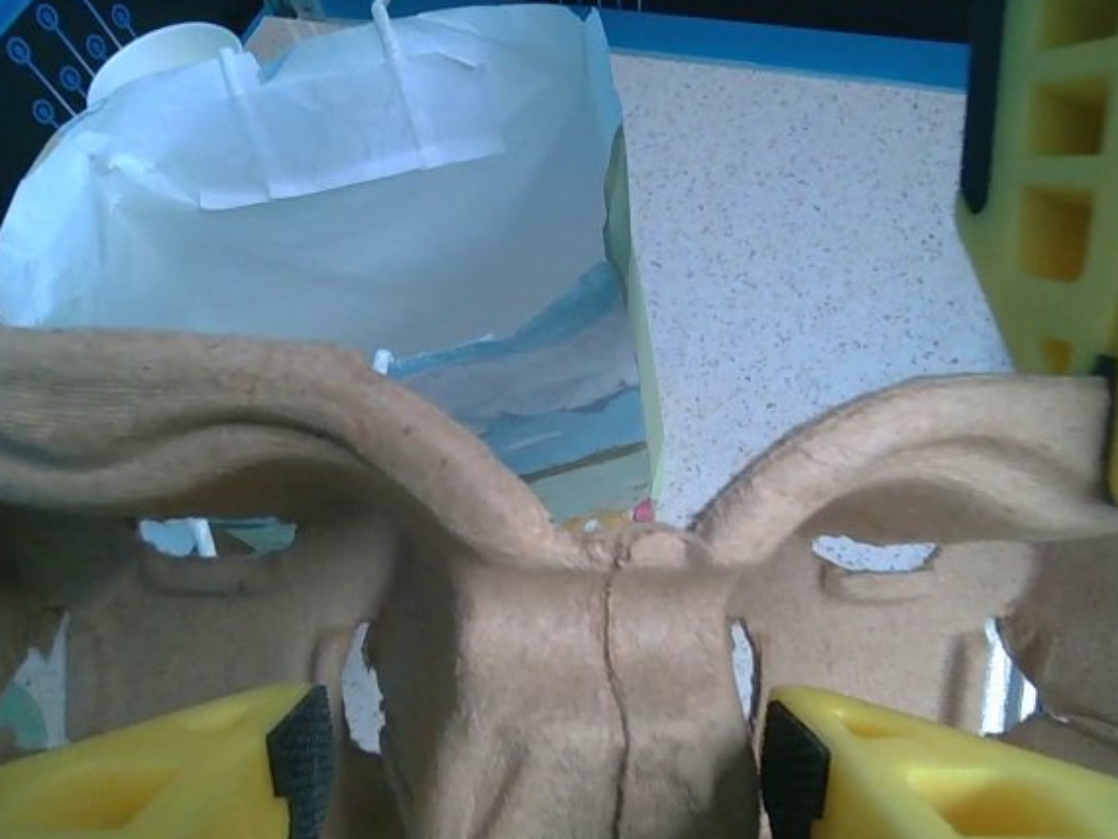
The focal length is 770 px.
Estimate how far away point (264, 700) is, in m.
0.083
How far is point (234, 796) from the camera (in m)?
0.068
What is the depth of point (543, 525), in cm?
7.4
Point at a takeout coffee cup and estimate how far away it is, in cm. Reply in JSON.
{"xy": [187, 42], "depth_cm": 41.7}
